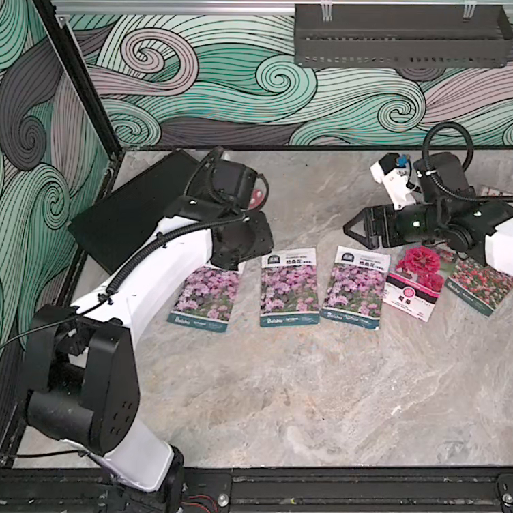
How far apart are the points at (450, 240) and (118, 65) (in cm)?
83.3
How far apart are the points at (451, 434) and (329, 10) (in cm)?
78.4
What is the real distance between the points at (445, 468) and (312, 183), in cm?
63.4
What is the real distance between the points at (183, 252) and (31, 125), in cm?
57.9
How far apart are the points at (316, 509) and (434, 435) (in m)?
0.217
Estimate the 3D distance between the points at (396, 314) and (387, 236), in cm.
26.7
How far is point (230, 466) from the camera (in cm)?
78.5
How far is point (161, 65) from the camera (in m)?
1.103
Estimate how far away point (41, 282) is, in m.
0.971
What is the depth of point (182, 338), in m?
0.922
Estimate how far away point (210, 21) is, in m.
1.028
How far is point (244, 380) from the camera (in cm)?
87.3
